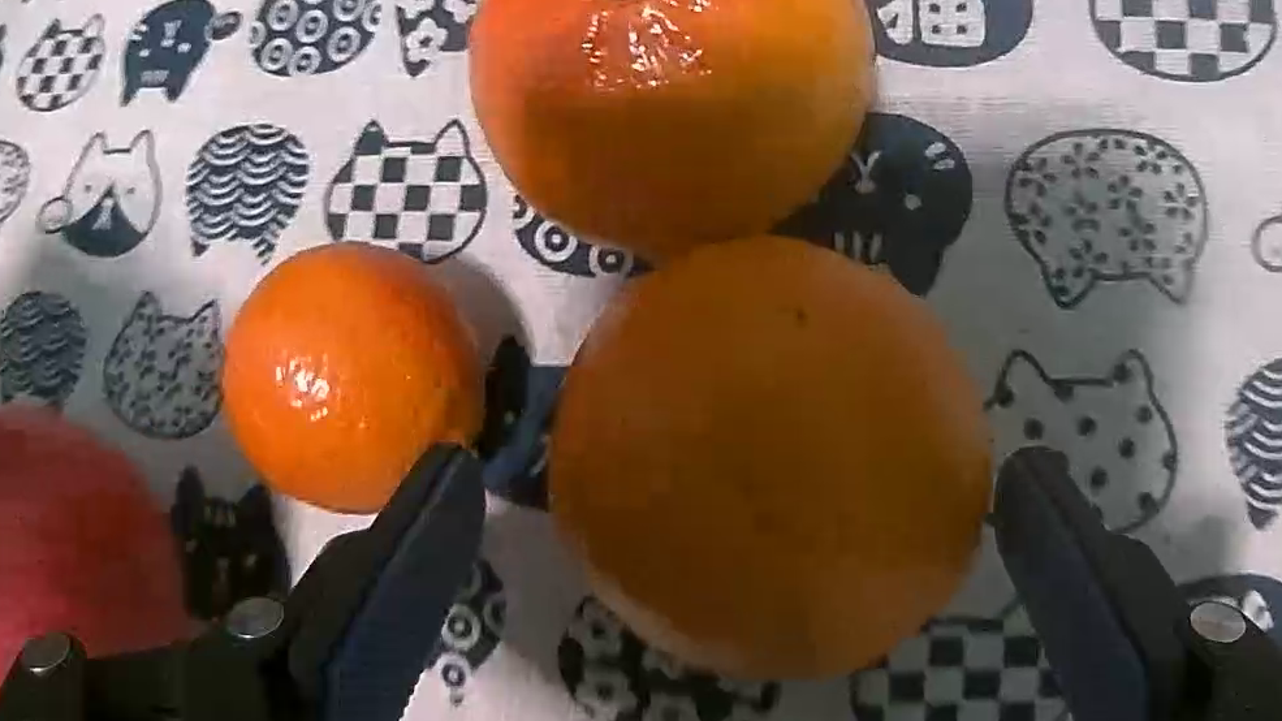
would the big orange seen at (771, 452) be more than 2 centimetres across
yes
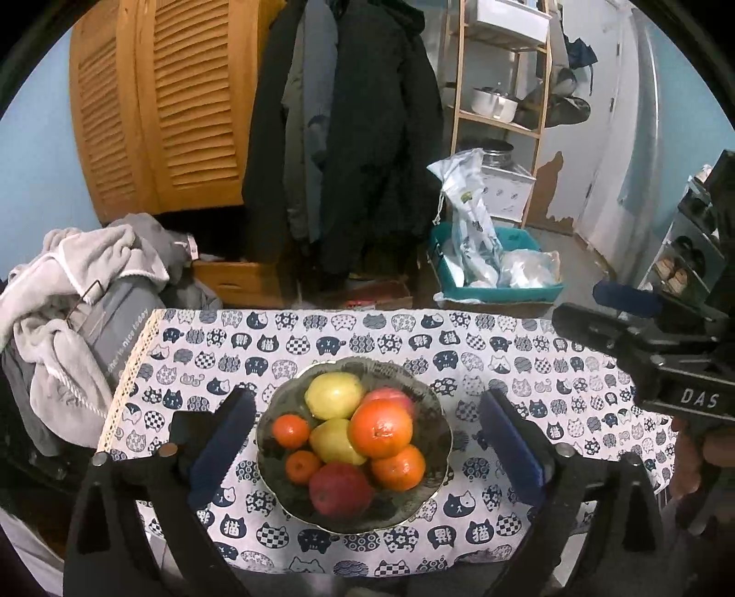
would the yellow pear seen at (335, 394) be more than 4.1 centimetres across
yes
